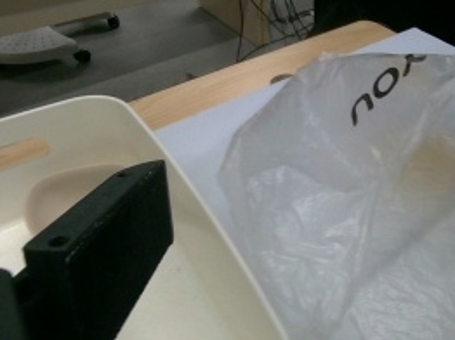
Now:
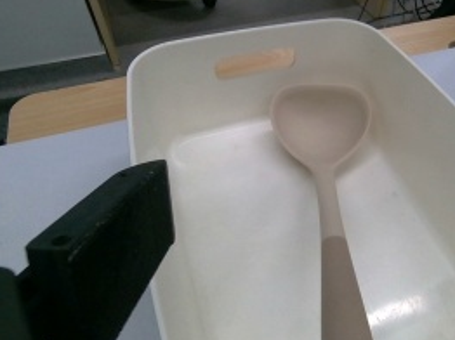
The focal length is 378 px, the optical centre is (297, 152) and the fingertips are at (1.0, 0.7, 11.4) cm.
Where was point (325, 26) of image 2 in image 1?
[73, 106]
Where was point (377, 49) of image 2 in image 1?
[130, 122]
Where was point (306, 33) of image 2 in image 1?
[53, 117]
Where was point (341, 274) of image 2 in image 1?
out of view
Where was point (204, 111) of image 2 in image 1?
out of view
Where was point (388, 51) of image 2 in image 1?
[137, 123]
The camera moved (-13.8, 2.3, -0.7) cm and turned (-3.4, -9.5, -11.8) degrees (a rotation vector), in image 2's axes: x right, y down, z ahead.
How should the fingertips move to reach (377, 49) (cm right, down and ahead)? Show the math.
Match in image 1: (130, 122)
Lens distortion: small
With the camera's turn undone = (130, 122) rotated by (3.4, 9.5, 11.8) degrees = (210, 76)
Parallax in x = 210 - 377 = -167 px
Pixels from centre = 210 - 297 = -87 px
Depth = (focal length * move right - pixels from centre * move ahead) / parallax = (378 * (-13.8) - (-87) * (-0.7)) / (-167) = (-5216.4 - 60.9) / (-167) = -5277.3 / (-167) = 31.6 cm
Right of the camera = (x - centre x) * depth / focal length = (377 - 297) * 31.6 / 378 = 6.7 cm
Down from the camera = (y - centre y) * depth / focal length = (49 - 152) * 31.6 / 378 = -8.6 cm
Offset = (right, down, depth) - fingertips = (6.7, -8.6, 31.6) - (1.0, 0.7, 11.4) = (5.7, -9.3, 20.2) cm
Would the fingertips close on that exact spot? no
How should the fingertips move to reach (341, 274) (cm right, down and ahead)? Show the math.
Match in image 1: out of view, so can't triangulate
Estimated depth: about 17.9 cm
Right of the camera = (x - centre x) * depth / focal length = (341 - 297) * 17.9 / 378 = 2.1 cm
Down from the camera = (y - centre y) * depth / focal length = (274 - 152) * 17.9 / 378 = 5.8 cm
Offset = (right, down, depth) - fingertips = (2.1, 5.8, 17.9) - (1.0, 0.7, 11.4) = (1.1, 5.1, 6.5) cm
Would the fingertips close on that exact spot? no
